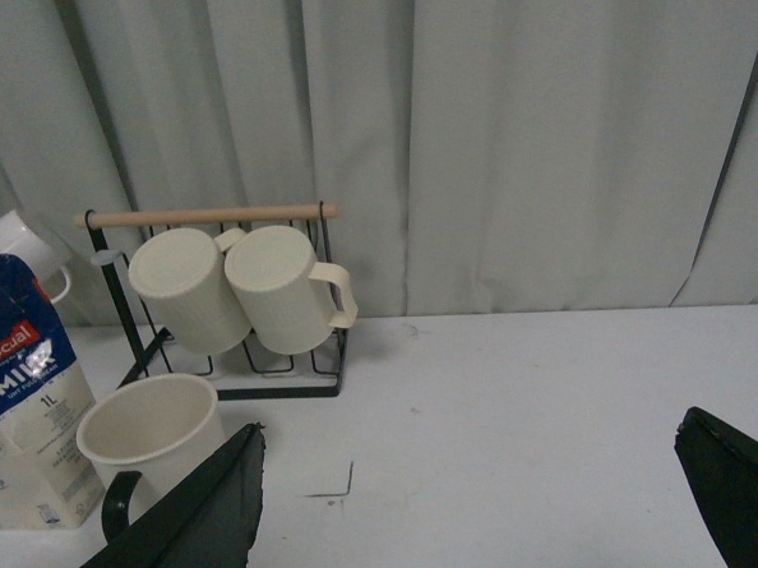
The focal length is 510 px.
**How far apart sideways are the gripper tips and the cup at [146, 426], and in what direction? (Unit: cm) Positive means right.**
-21.8

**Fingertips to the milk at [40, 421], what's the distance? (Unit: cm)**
35.9

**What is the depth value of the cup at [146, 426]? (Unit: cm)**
40.1

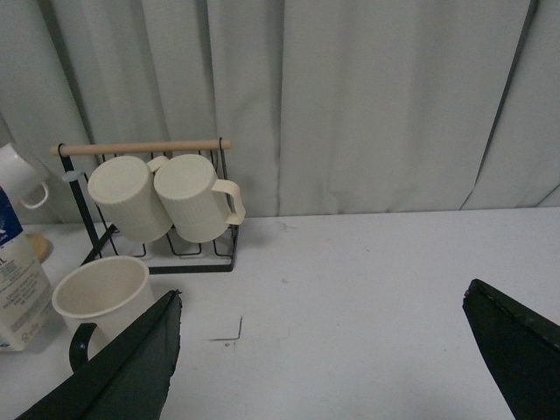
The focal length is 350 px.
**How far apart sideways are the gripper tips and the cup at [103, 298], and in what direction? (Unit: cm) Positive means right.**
-21.5

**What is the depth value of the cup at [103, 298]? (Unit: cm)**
40.3

